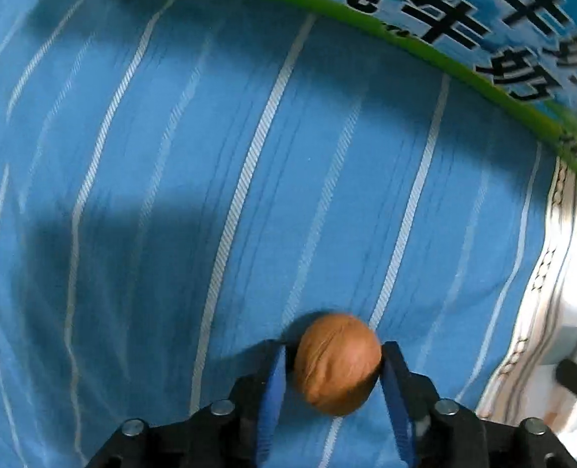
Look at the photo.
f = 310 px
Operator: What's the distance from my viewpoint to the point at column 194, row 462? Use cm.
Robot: 5.1 centimeters.
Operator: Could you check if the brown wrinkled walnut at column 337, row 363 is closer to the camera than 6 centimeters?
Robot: Nope.
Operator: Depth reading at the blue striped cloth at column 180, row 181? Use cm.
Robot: 10.7 centimeters.
